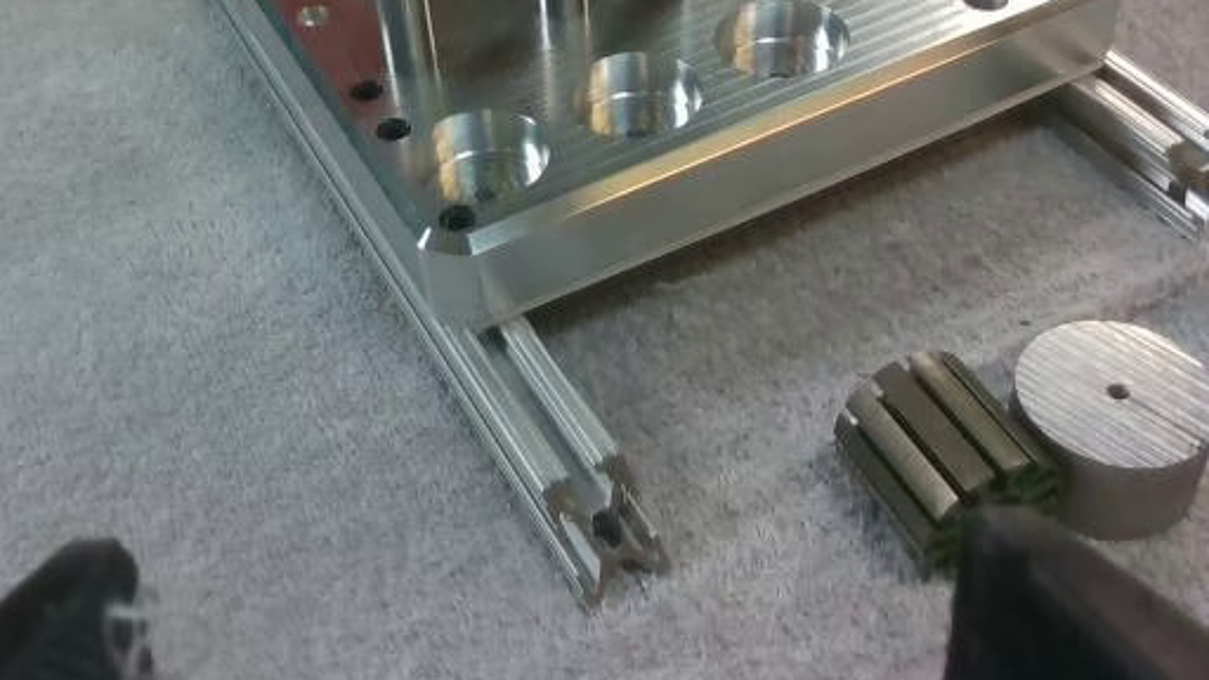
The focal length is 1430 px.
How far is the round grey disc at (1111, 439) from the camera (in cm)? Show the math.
Real span ≈ 5.4 cm
Opposite edges: (1111, 324), (1111, 537)
Span in the image = 537 - 324 = 213 px
Distance = focal length · real span / span in the image = 1430 · 5.4 / 213 = 36.3 cm
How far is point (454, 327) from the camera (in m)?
0.40
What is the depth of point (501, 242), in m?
0.38
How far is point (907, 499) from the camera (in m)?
0.34
